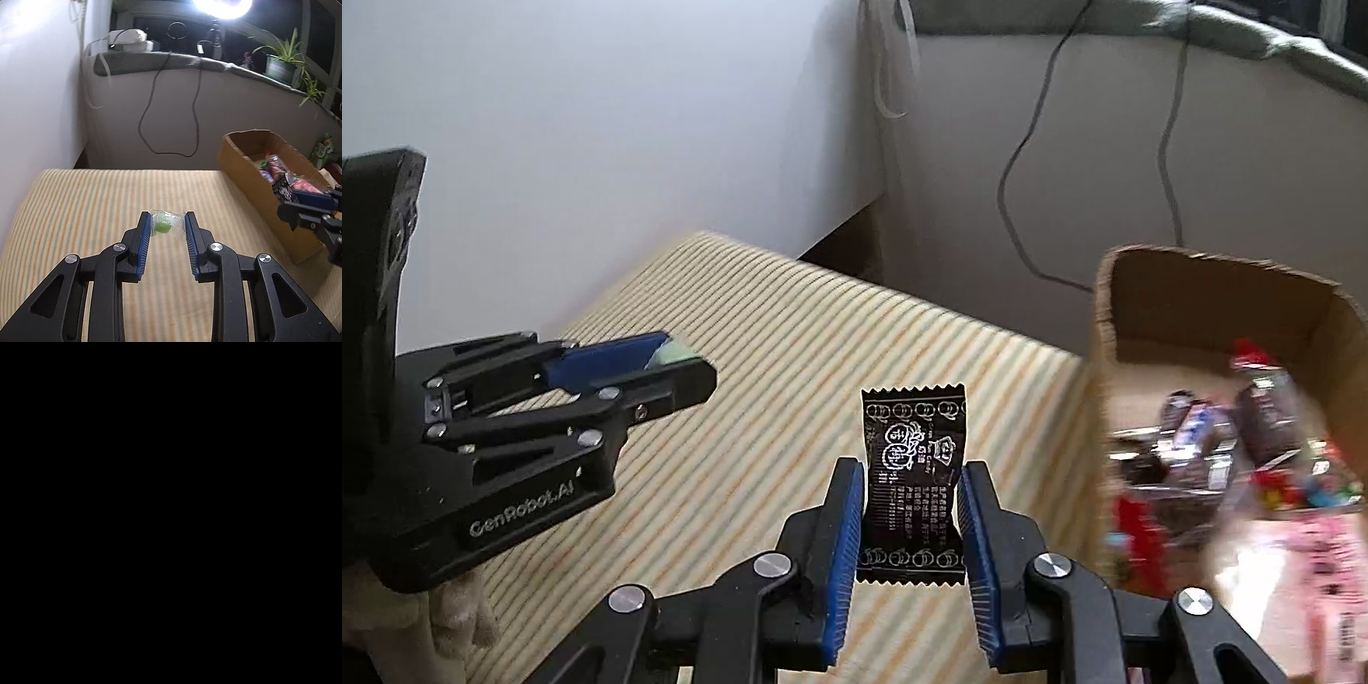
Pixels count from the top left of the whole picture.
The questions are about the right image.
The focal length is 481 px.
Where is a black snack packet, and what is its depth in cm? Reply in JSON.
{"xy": [912, 485], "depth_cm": 11.4}
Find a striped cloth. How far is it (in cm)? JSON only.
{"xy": [761, 343], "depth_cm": 29.3}
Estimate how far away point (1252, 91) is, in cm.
31.5
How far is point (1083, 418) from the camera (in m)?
0.236
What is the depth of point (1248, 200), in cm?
38.5
